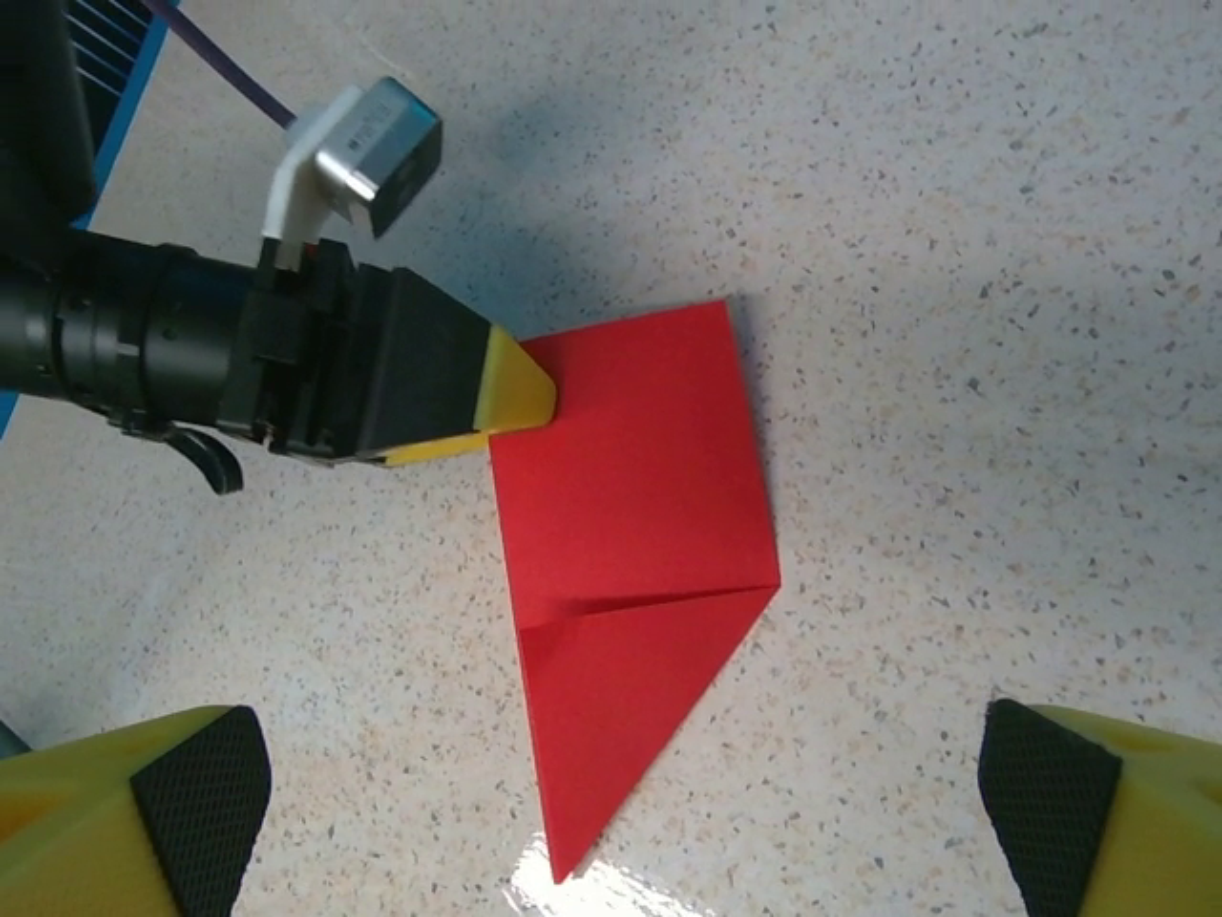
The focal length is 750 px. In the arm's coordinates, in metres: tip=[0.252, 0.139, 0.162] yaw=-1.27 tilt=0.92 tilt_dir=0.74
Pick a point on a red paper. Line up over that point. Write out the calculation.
Red paper: at (638, 535)
Where the gripper would land: (884, 735)
Error right in the image ~ -0.071 m
Error up in the image ~ 0.066 m
Image right, in the arm's axes = (cos(yaw), sin(yaw)) = (cos(-1.27), sin(-1.27)) = (0.296, -0.955)
Image up, in the arm's axes = (-sin(yaw), cos(yaw)) = (0.955, 0.296)
Move = error right * image right + error up * image up = -0.071 * (0.296, -0.955) + 0.066 * (0.955, 0.296) = (0.042, 0.087) m
Goal = tip + move = (0.252, 0.139) + (0.042, 0.087) = (0.294, 0.226) m
Length of the move = sqrt(0.042**2 + 0.087**2) = 0.097 m
Lined up before the move (within 0.02 m)? 0.097 >= 0.02, so no
